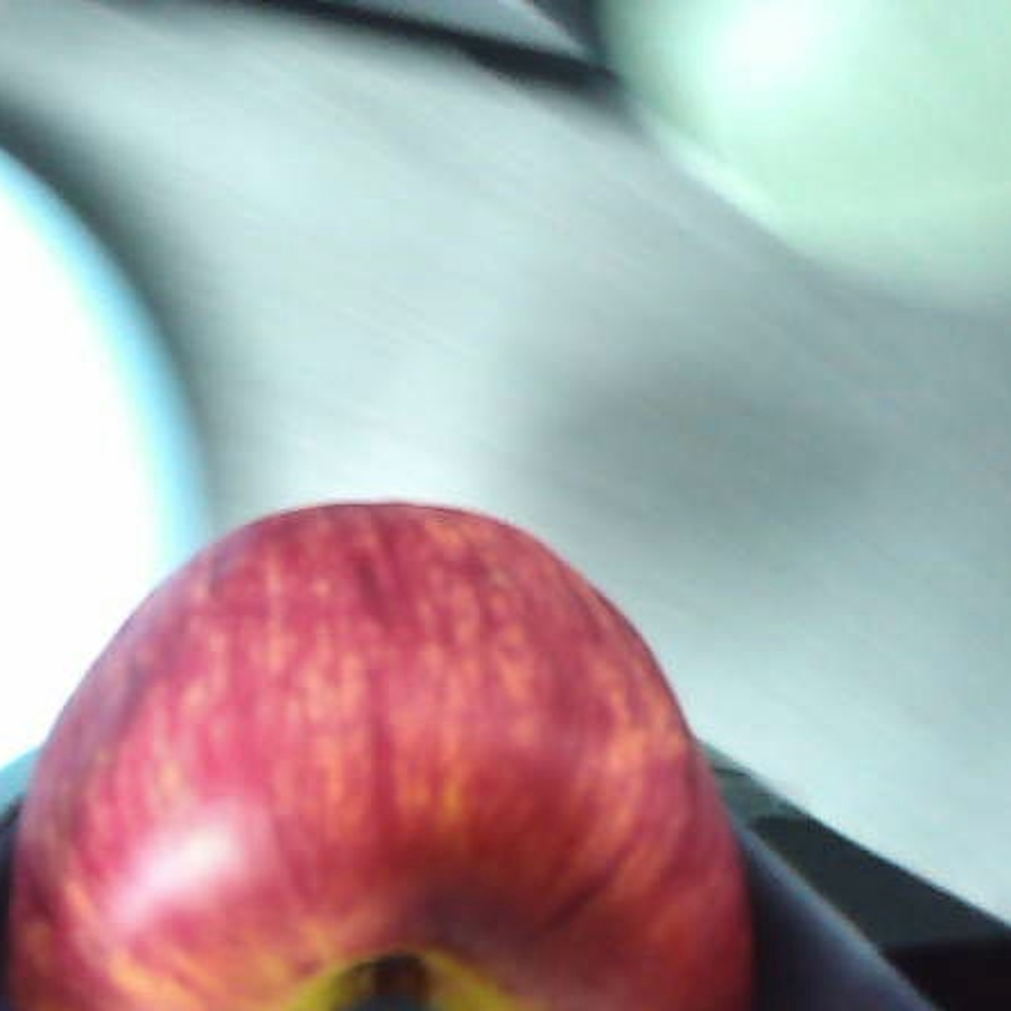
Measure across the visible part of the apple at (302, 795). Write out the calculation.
True span ≈ 5.9 cm
Opposite edges: (30, 795), (720, 795)
Apparent span = 720 − 30 = 690 px
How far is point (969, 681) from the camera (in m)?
0.202
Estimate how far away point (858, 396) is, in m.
0.203
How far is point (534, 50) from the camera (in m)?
0.200
